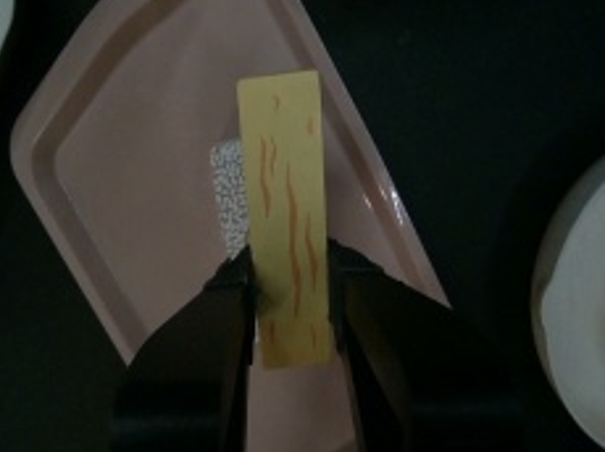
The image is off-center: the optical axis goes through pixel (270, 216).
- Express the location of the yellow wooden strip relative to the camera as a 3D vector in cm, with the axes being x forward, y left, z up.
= (12.1, -0.3, 2.2)
